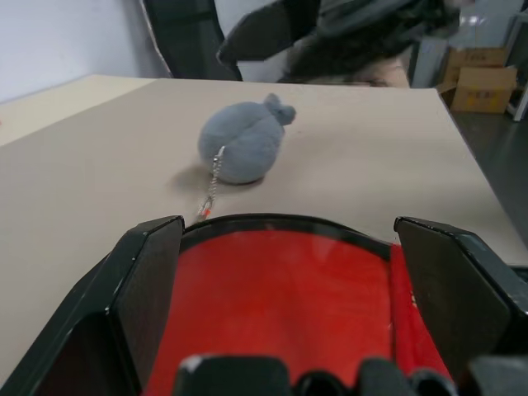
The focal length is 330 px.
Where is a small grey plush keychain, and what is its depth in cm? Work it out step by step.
Position in the image: (241, 148)
Edges: (212, 118), (257, 180)
Apparent size = sqrt((257 - 212)^2 + (180 - 118)^2) = 77 px
Physical size: about 7.4 cm
Depth = focal length * physical size / apparent size = 330 * 7.4 / 77 = 31.7 cm
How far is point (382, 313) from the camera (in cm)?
18.8
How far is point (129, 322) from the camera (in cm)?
6.2
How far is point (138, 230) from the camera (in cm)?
7.9
